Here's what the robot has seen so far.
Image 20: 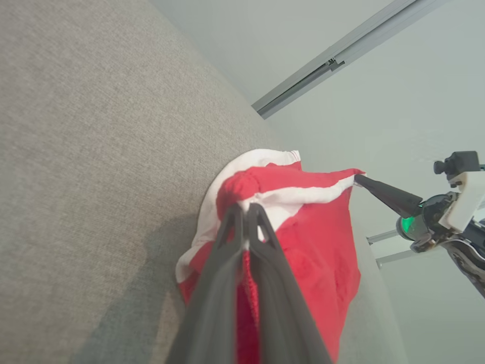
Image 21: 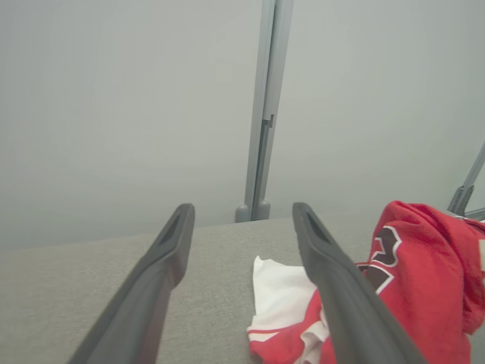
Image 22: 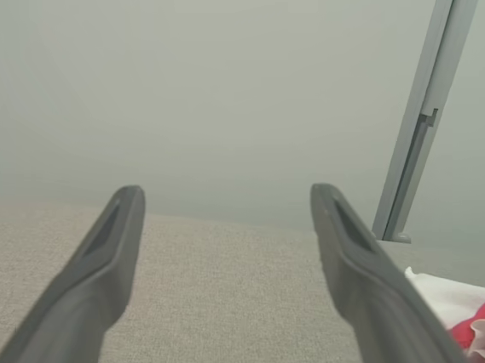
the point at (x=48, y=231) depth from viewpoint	440 mm
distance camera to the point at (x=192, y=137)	743 mm
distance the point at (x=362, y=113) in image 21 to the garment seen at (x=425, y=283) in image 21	651 mm
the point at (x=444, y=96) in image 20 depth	629 mm
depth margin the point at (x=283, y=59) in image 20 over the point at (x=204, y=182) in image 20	379 mm
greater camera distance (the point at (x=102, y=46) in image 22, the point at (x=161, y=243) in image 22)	the point at (x=102, y=46) in image 22
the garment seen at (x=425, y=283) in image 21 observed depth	177 mm
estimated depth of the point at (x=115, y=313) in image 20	118 mm
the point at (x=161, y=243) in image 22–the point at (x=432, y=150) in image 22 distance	573 mm
